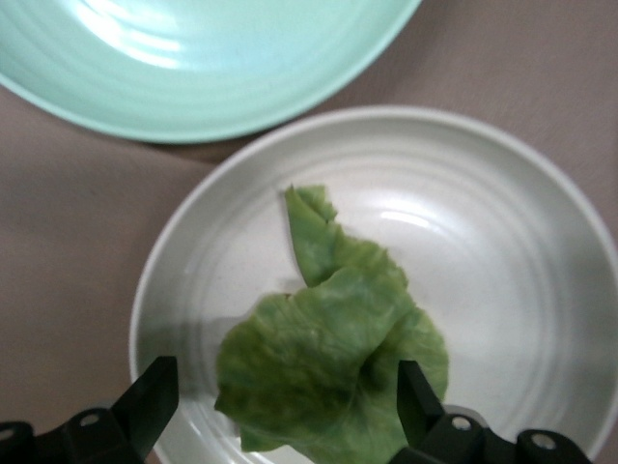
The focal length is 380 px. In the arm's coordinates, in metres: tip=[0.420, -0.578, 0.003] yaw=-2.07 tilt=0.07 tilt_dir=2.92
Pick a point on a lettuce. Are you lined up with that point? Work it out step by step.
Lettuce: pixel (333, 367)
Going straight down, the gripper lands at: (288, 377)
Error right in the image ≈ 0.019 m
Error up in the image ≈ 0.013 m
Image right, in the arm's axes = (cos(yaw), sin(yaw)) = (cos(-2.07), sin(-2.07)) = (-0.479, -0.878)
Image up, in the arm's axes = (-sin(yaw), cos(yaw)) = (0.878, -0.479)
Move = error right * image right + error up * image up = 0.019 * (-0.479, -0.878) + 0.013 * (0.878, -0.479) = (0.002, -0.023) m
Target = tip + move = (0.420, -0.578) + (0.002, -0.023) = (0.422, -0.601) m
Distance to move = sqrt(0.002^2 + (-0.023)^2) = 0.023 m
Lined up (within 0.02 m)? 0.023 >= 0.02, so no
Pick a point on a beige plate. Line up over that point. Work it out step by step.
Beige plate: pixel (502, 243)
Going straight down, the gripper lands at: (288, 377)
Error right in the image ≈ 0.094 m
Error up in the image ≈ 0.058 m
Image right, in the arm's axes = (cos(yaw), sin(yaw)) = (cos(-2.07), sin(-2.07)) = (-0.479, -0.878)
Image up, in the arm's axes = (-sin(yaw), cos(yaw)) = (0.878, -0.479)
Move = error right * image right + error up * image up = 0.094 * (-0.479, -0.878) + 0.058 * (0.878, -0.479) = (0.006, -0.110) m
Target = tip + move = (0.420, -0.578) + (0.006, -0.110) = (0.426, -0.688) m
Distance to move = sqrt(0.006^2 + (-0.110)^2) = 0.110 m
Lined up to begin with (within 0.02 m)? 0.110 >= 0.02, so no
